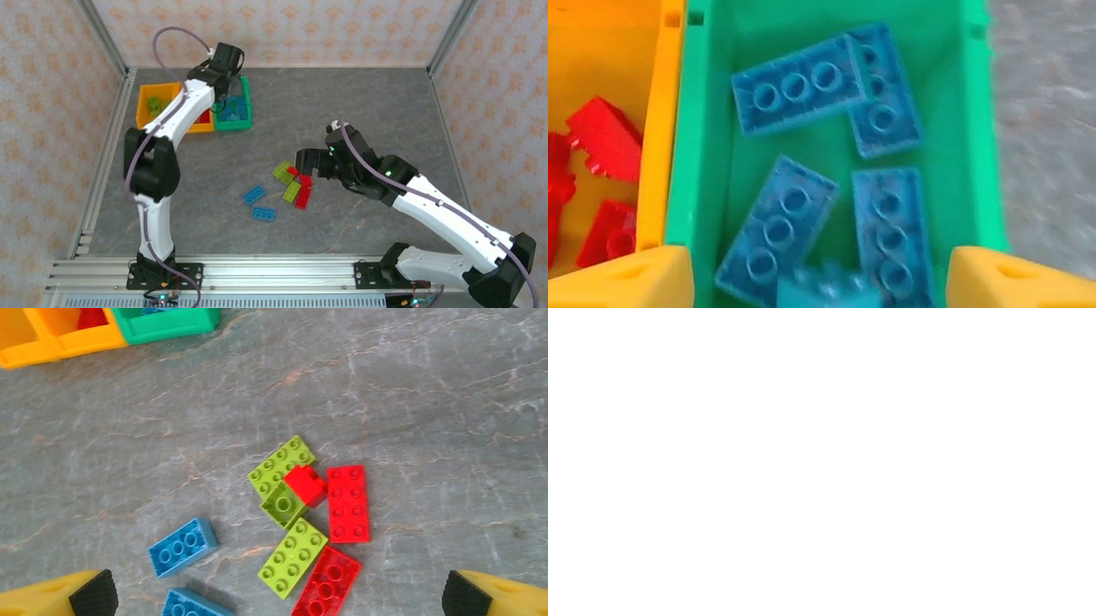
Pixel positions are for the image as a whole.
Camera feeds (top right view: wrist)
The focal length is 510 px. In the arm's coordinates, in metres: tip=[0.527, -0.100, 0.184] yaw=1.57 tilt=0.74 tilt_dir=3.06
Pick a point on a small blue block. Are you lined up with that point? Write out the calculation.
Small blue block: pixel (825, 303)
Where the gripper would land if it went straight down: (801, 248)
Offset right in the image: about 0.009 m
Offset up in the image: about -0.020 m
Image right, in the arm's axes = (cos(yaw), sin(yaw)) = (cos(1.57), sin(1.57)) = (0.001, 1.000)
Image up, in the arm's axes = (-sin(yaw), cos(yaw)) = (-1.000, 0.001)
Move = offset right * image right + offset up * image up = 0.009 * (0.001, 1.000) + (-0.020) * (-1.000, 0.001) = (0.020, 0.009) m
Goal = tip + move = (0.527, -0.100) + (0.020, 0.009) = (0.547, -0.091) m
Length of the move = sqrt(0.020^2 + 0.009^2) = 0.022 m
Lined up (within 0.02 m)? 0.022 >= 0.02, so no
